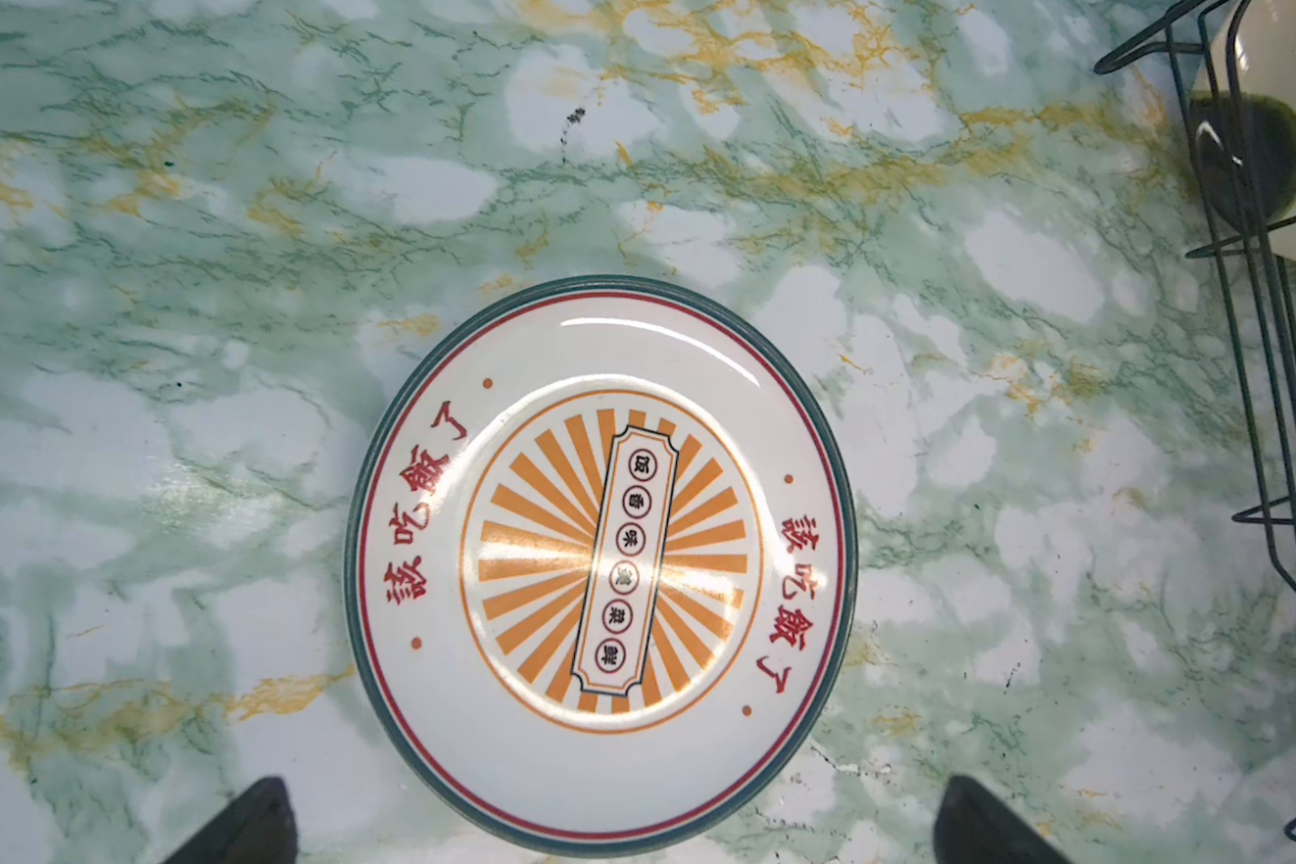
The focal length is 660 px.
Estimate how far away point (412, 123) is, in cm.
23.3
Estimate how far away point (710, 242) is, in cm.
26.4
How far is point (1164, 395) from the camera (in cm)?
33.5
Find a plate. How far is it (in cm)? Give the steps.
Location: (605, 543)
Edges: (347, 538), (852, 592)
Size in the image = sqrt((852 - 347)^2 + (592 - 538)^2) = 508 px
Physical size: about 17.9 cm
Depth = focal length * physical size / size in the image = 660 * 17.9 / 508 = 23.3 cm
